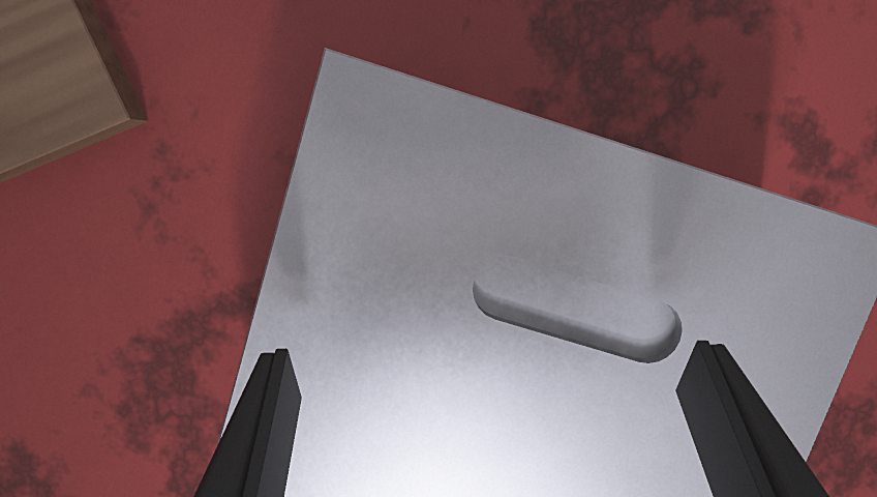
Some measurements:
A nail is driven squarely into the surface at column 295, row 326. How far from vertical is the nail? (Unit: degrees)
0
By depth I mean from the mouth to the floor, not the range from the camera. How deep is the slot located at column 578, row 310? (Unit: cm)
0.4
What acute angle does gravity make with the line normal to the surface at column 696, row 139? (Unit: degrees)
0
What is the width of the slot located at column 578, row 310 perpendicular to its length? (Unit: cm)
1.5
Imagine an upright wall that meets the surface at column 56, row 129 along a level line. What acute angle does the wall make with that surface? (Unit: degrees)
90
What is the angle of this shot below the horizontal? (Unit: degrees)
81
